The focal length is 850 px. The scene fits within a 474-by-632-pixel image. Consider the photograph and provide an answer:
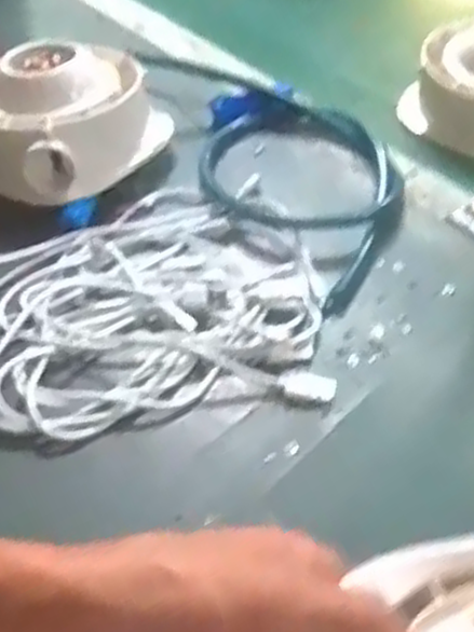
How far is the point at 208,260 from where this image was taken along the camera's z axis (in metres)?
0.559

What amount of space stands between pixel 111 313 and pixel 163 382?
0.064 m

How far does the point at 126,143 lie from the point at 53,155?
0.057m

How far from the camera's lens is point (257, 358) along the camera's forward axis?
0.499 meters

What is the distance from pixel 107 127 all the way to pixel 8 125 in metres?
0.065

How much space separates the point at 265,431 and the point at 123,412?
0.260 ft

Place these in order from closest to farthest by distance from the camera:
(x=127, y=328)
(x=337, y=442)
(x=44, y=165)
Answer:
(x=337, y=442) → (x=127, y=328) → (x=44, y=165)

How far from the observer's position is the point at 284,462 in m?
0.462

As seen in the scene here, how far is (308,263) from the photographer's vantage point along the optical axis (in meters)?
0.559

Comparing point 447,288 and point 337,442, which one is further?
point 447,288

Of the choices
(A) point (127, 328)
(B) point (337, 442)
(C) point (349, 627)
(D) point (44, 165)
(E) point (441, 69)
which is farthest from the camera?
(E) point (441, 69)

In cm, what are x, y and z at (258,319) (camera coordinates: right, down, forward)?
(1.4, 0.2, 51.1)

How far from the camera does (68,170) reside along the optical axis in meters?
0.577

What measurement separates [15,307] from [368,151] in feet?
0.946

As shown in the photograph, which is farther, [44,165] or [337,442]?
[44,165]

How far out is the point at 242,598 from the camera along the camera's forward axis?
266 millimetres

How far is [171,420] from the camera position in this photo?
477mm

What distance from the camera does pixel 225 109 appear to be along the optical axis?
26.38 inches

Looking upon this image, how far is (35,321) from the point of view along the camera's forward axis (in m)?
0.517

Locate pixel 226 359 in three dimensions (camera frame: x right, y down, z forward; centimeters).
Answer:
(-0.6, 2.5, 49.8)

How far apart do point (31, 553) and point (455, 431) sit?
256 mm

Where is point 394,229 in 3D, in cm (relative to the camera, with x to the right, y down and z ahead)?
(10.8, -5.9, 57.6)

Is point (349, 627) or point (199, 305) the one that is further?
point (199, 305)
